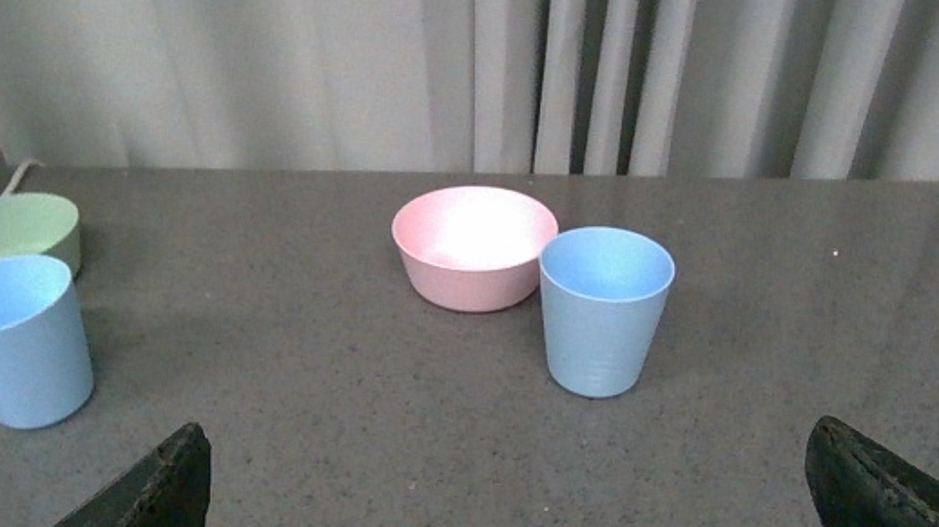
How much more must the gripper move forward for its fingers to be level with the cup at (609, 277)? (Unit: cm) Looking down the gripper's axis, the fingertips are behind the cup at (609, 277) by 31.6 centimeters.
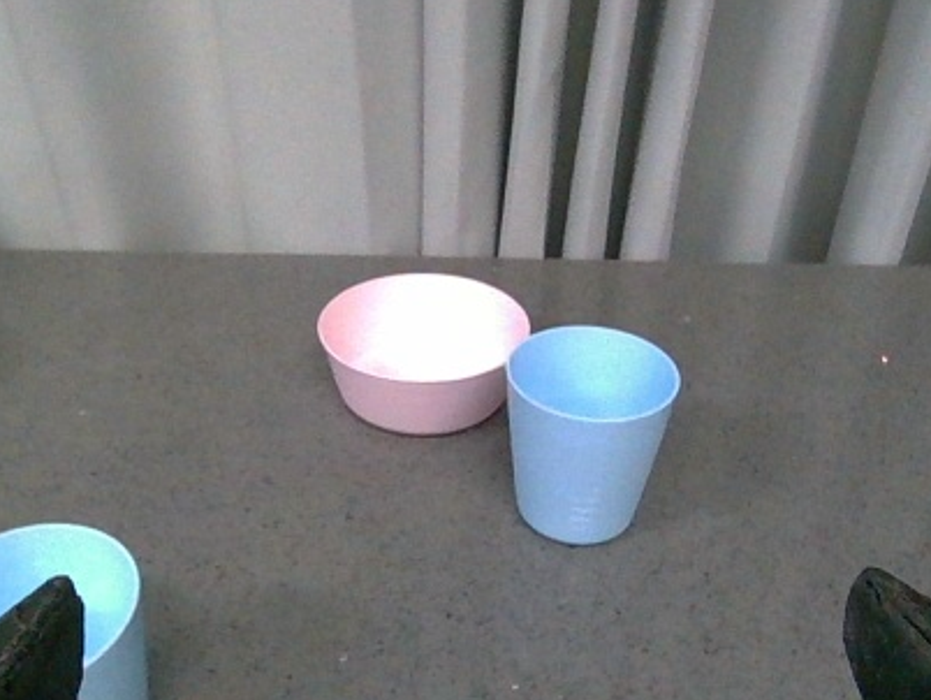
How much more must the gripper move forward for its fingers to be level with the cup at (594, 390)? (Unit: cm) Looking down the gripper's axis, the fingertips are behind the cup at (594, 390) by 31.7 centimeters.
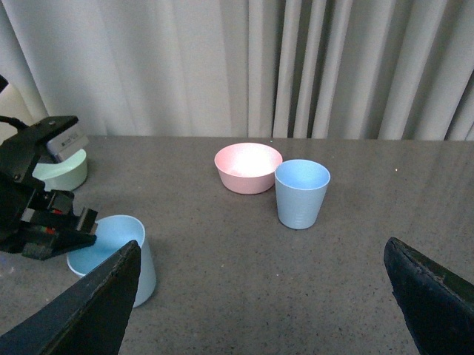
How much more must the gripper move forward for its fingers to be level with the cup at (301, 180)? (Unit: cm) Looking down the gripper's axis, the fingertips are behind the cup at (301, 180) by 31.8 centimeters.
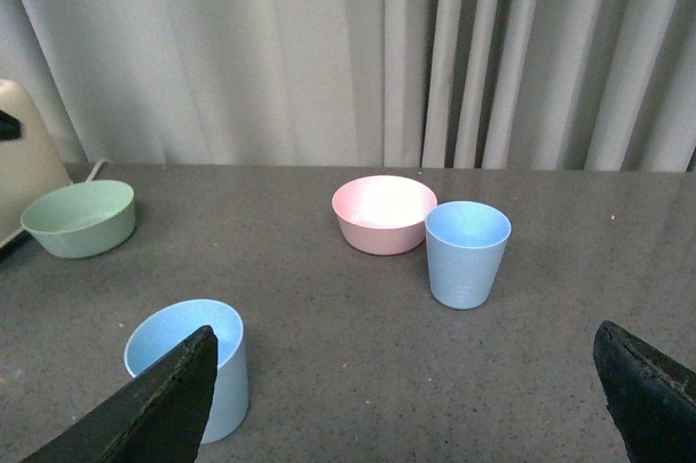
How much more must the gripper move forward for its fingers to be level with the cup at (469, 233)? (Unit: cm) Looking down the gripper's axis, the fingertips are behind the cup at (469, 233) by 31.8 centimeters.
